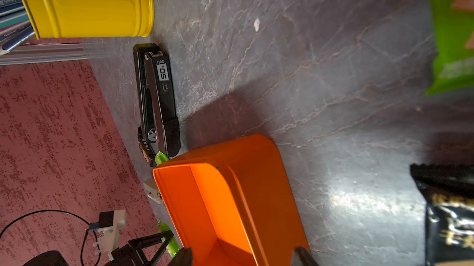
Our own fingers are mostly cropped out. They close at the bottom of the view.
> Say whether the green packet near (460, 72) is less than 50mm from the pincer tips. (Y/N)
N
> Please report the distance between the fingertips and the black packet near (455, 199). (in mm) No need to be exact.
101mm
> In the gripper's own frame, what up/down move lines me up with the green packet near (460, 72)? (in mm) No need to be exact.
up 81mm
